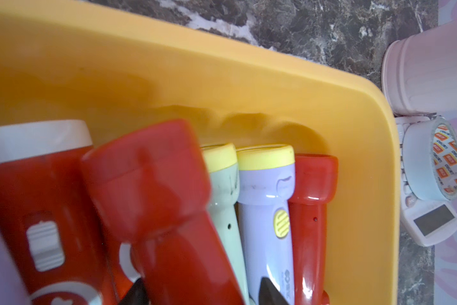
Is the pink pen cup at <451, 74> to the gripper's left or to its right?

Relative to the end effector, the pink pen cup at <451, 74> falls on the right.

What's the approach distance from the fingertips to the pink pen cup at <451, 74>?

Moving straight along its axis, the tool tip reaches the level of the pink pen cup at <451, 74> after 6.6 inches.

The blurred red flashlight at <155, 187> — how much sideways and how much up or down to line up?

To aim the arm at the blurred red flashlight at <155, 187>, jog it 0.7 inches to the left and 1.9 inches up.

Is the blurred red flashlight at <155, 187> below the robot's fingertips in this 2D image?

No.

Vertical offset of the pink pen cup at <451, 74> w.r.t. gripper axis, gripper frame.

In the eye-in-hand camera, the up/down gap between the gripper's aim and the pink pen cup at <451, 74> is 2.6 inches up.

